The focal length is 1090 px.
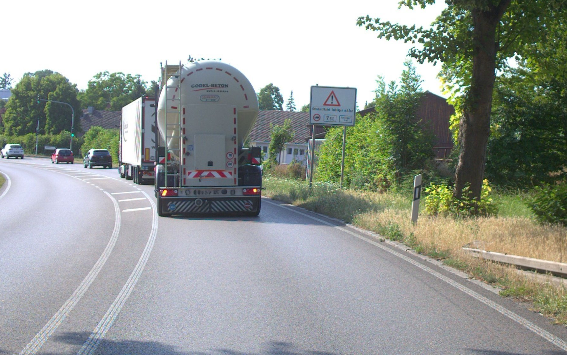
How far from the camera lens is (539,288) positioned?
11839 mm

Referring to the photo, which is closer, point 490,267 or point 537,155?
point 490,267

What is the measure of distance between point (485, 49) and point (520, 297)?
961 centimetres

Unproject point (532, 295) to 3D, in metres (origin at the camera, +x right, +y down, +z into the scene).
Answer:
(2.65, 1.25, 11.62)

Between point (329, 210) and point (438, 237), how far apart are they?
10646 millimetres

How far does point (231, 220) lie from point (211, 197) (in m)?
1.26

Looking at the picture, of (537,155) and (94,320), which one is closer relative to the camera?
(94,320)

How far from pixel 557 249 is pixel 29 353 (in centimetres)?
810

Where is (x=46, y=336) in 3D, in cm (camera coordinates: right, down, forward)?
(-197, 132, 910)

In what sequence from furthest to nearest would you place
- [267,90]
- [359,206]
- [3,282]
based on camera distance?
[267,90] > [359,206] > [3,282]

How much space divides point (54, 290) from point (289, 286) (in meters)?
2.64

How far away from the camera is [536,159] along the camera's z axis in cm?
3229

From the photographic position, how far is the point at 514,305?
11284mm

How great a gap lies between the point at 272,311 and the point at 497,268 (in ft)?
14.1

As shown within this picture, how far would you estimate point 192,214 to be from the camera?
26.9 meters

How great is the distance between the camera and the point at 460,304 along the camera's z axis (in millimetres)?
11430

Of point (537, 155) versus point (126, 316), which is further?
point (537, 155)

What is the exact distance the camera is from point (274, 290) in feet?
40.7

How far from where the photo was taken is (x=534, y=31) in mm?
21166

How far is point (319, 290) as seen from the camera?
12482 millimetres

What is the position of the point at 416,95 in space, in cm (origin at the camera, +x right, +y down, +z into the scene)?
(425, -262, 3491)

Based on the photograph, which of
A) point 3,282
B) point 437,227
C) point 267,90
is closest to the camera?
point 3,282

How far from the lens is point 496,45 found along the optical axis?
2059 cm
